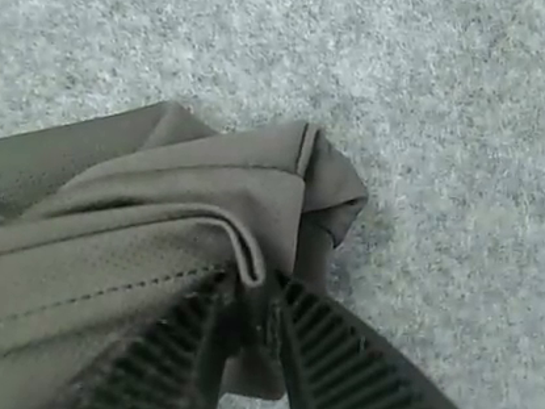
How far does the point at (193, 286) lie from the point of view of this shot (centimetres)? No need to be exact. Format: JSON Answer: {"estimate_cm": 14}
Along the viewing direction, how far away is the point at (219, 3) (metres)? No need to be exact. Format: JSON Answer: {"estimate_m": 0.18}
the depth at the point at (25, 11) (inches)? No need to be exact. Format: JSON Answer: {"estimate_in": 7}
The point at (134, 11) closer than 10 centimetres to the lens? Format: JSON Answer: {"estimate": false}
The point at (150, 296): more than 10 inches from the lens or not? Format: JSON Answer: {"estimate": false}
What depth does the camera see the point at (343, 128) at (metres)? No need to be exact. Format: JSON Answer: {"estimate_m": 0.18}
